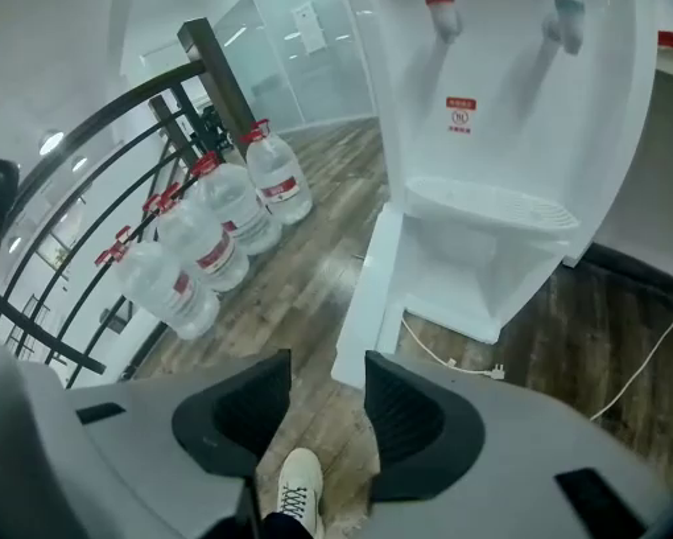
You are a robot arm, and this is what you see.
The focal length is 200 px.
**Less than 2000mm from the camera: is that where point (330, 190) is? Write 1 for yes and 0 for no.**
1

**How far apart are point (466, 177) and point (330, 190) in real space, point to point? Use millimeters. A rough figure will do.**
1083mm

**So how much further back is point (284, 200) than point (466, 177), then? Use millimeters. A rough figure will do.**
751mm

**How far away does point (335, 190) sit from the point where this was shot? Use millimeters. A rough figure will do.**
1203mm

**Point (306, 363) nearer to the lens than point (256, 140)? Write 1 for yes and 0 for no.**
1

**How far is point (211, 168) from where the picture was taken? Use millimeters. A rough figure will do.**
706mm

